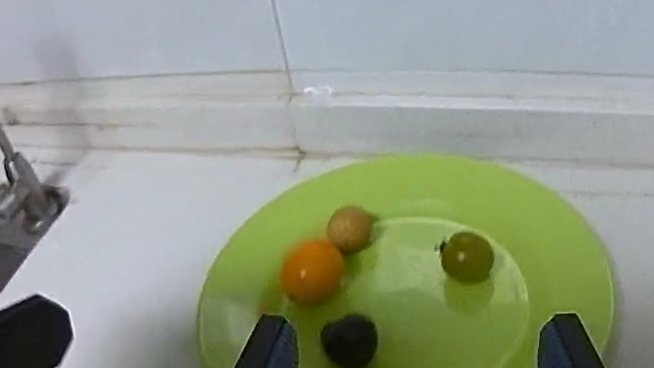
Sweeping across the image from its left edge, which of the small orange fruit located at x=312, y=272 or the green fruit located at x=466, y=254 would the gripper draw level with first?
Answer: the small orange fruit
Suppose the green fruit located at x=466, y=254 is moved to where the small orange fruit located at x=312, y=272 now sits. Which way does it go in the image, right or left?
Answer: left
